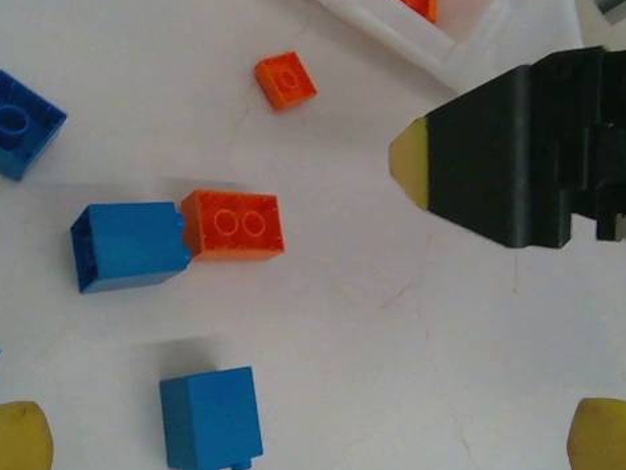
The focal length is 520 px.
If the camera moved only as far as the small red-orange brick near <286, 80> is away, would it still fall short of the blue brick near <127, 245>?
no
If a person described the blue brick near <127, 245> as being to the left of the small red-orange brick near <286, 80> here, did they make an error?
no
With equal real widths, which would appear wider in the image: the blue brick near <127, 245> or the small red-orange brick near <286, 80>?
the blue brick
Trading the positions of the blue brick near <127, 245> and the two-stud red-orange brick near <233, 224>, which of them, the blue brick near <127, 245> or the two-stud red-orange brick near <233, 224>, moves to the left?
the two-stud red-orange brick
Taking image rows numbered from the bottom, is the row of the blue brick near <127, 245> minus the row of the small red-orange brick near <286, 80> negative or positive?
negative
